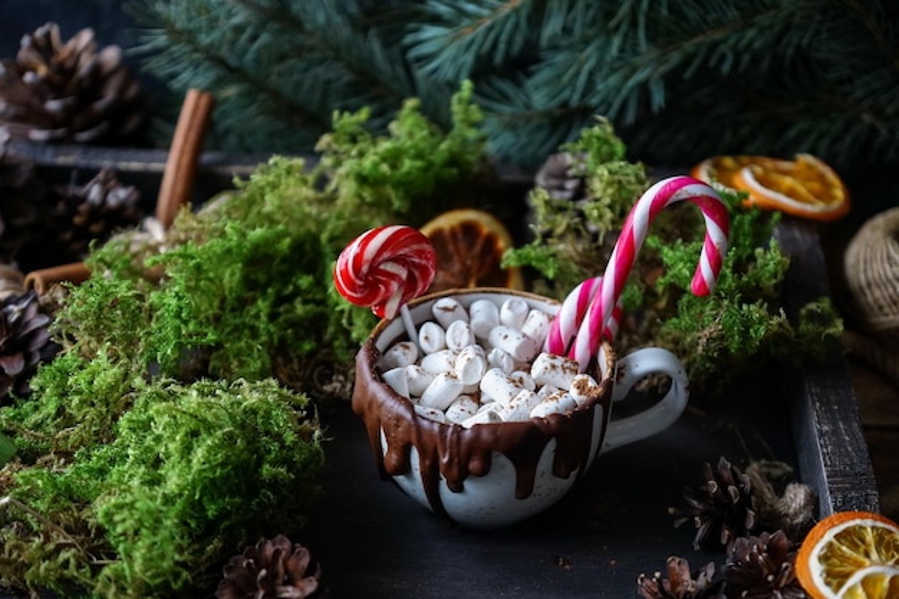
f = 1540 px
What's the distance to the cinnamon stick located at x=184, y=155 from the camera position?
72.9 cm.
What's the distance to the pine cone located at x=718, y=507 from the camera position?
56.4 cm.
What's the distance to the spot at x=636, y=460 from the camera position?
60.8 cm.
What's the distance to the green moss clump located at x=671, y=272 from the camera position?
61.8 cm.
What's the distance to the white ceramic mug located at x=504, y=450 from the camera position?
53.4 cm.
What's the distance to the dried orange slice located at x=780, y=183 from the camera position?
69.0 cm.
